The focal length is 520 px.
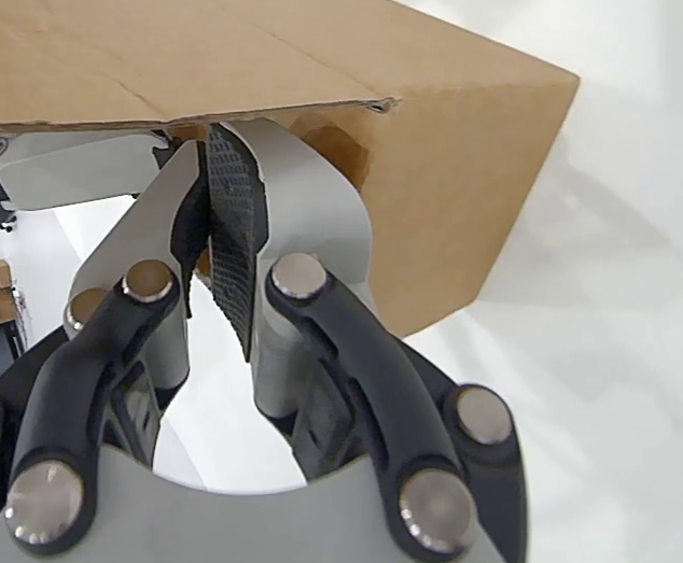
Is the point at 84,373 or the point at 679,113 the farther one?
the point at 679,113

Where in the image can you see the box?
[124,56]

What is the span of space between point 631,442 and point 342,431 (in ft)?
0.39

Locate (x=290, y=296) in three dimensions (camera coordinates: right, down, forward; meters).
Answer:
(-0.009, 0.002, 0.083)

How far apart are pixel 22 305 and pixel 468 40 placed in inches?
215.40

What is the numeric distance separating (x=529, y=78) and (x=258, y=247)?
0.274ft

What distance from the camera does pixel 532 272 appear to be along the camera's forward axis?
0.555ft

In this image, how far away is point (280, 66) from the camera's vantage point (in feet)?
0.30

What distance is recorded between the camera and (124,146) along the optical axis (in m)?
0.13

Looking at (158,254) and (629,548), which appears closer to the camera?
(158,254)

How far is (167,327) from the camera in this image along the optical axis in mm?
83

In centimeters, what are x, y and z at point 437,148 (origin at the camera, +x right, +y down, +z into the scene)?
(2.0, -2.9, 11.4)

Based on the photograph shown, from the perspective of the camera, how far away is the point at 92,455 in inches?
2.51

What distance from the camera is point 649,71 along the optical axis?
127mm

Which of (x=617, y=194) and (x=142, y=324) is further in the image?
(x=617, y=194)

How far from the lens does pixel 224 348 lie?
12.90 inches

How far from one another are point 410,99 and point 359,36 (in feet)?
0.10

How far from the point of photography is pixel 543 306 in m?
0.17
